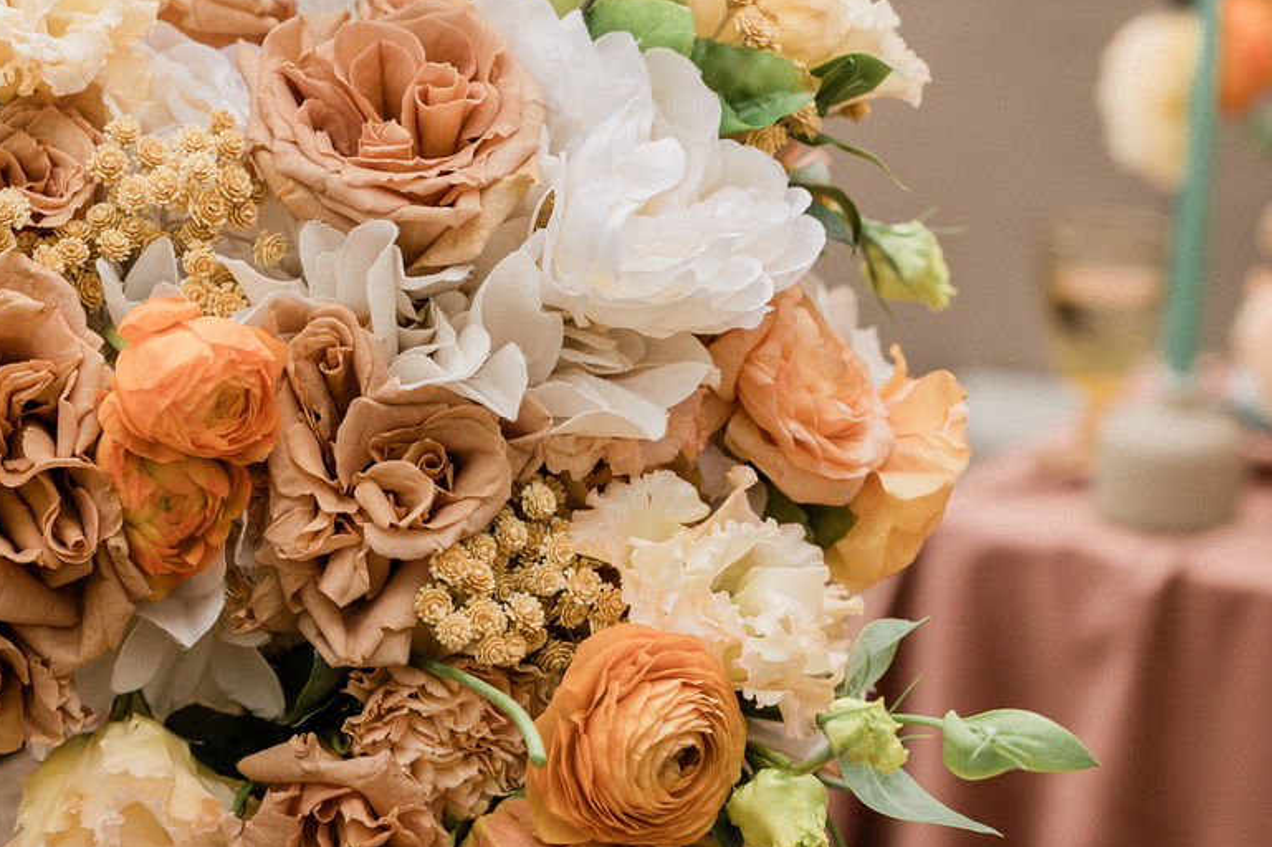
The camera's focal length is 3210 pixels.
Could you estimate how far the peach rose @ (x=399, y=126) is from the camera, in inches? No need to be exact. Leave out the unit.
33
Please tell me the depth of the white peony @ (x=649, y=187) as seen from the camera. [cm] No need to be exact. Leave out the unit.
83
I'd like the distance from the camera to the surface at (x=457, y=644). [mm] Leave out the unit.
827
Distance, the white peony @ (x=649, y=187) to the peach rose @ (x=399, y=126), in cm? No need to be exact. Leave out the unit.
7
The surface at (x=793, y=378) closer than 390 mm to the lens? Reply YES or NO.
NO
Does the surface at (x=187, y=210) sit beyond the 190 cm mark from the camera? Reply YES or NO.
NO
